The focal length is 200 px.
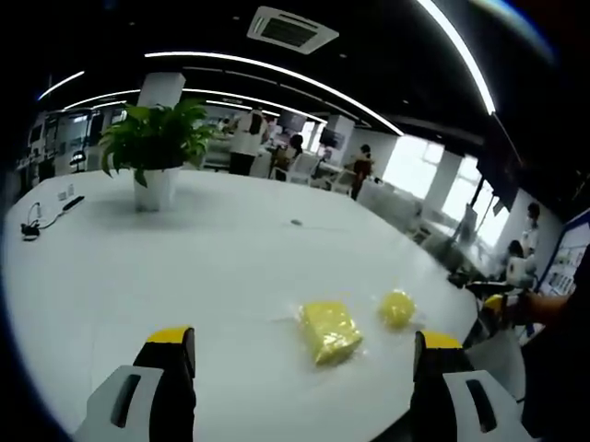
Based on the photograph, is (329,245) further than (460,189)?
No

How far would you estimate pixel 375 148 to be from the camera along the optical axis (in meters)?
5.363

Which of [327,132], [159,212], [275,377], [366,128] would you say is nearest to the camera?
[275,377]

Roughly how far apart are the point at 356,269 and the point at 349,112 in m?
6.041

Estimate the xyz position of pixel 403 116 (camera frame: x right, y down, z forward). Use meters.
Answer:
(2.366, -2.966, 3.566)

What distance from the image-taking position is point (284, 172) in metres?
2.670

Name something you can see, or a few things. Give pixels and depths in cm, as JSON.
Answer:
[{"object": "squarish block", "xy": [329, 331], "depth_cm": 25.3}, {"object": "potted plant", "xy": [155, 147], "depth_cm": 33.1}, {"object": "round block", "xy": [397, 308], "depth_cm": 34.4}]

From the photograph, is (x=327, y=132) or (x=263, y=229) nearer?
(x=263, y=229)

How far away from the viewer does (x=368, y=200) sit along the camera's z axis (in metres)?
1.332

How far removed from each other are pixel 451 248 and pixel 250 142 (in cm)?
250.3

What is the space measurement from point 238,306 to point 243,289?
4.2cm

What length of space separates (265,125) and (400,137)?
4.324 m

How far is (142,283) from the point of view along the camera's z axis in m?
0.237

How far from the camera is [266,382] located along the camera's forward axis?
0.633ft

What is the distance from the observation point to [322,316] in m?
0.274

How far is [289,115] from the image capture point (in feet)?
9.270

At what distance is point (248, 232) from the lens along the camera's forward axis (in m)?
0.501

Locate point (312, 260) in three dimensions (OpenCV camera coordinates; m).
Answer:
(0.018, 0.051, 0.486)
